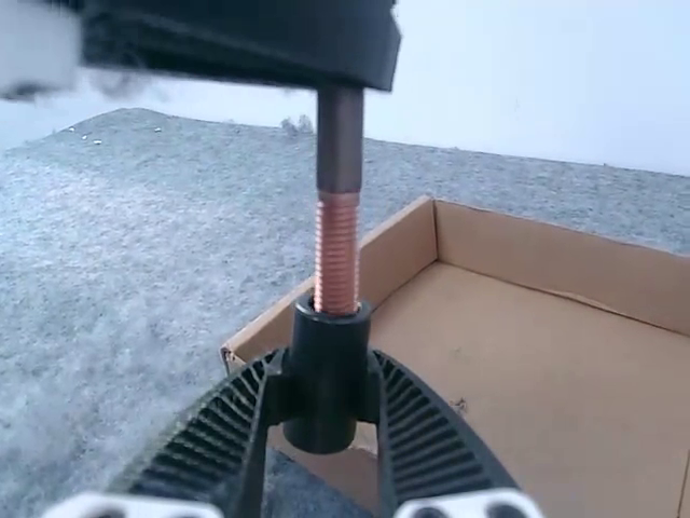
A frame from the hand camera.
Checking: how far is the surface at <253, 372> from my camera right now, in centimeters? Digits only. 10.9
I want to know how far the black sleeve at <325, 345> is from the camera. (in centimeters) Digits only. 10.4
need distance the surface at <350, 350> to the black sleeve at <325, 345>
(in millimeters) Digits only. 6
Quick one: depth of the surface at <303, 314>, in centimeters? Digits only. 10.5
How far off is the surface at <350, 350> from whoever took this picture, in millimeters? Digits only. 106
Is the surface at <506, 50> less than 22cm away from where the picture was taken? no
